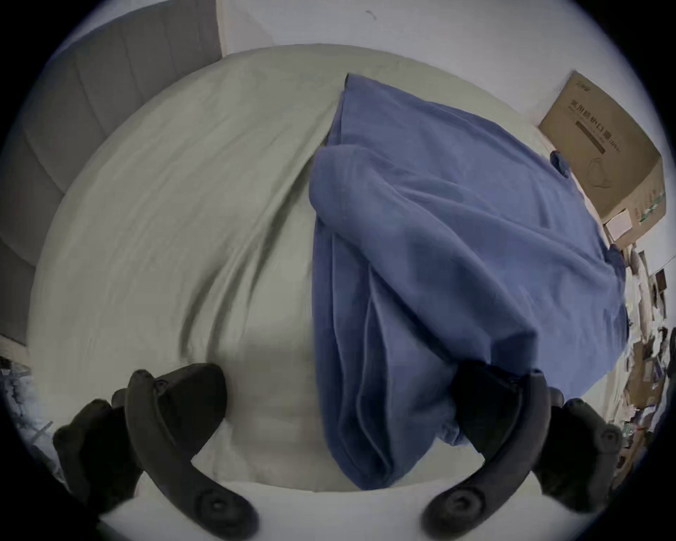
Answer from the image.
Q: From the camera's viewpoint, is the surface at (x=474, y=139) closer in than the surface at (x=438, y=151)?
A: No.
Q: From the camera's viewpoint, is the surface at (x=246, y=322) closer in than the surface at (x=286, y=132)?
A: Yes.
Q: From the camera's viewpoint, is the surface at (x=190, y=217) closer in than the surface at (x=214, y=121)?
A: Yes.
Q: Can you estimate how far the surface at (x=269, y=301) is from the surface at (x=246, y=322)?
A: They're about 0.014 metres apart.
